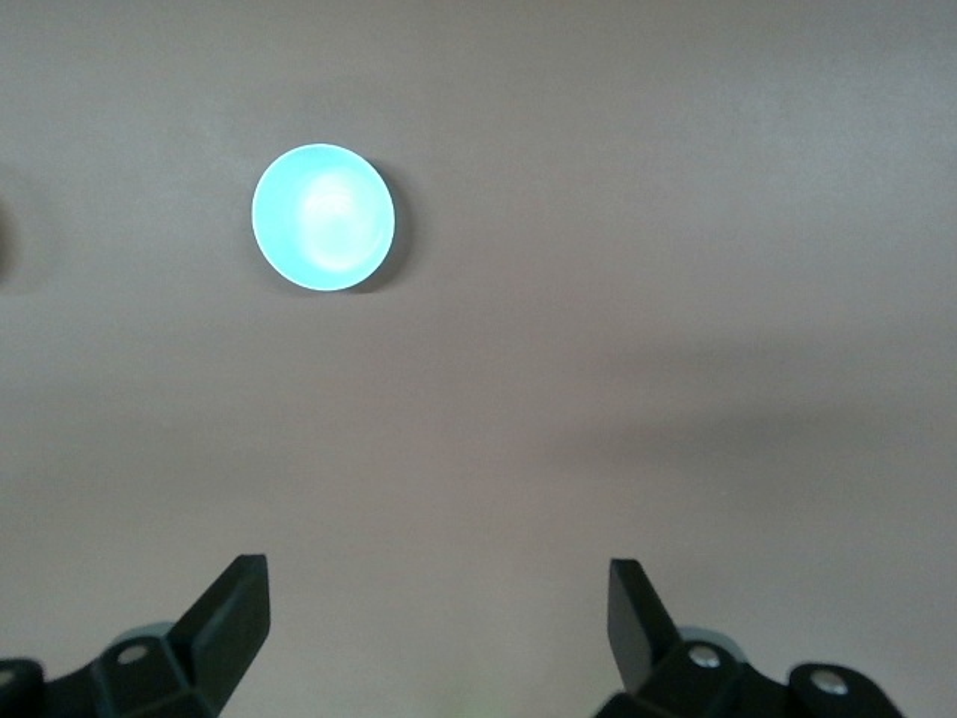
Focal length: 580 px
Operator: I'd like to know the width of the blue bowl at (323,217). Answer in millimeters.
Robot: 123 mm.
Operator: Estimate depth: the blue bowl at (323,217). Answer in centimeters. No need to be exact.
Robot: 52 cm.
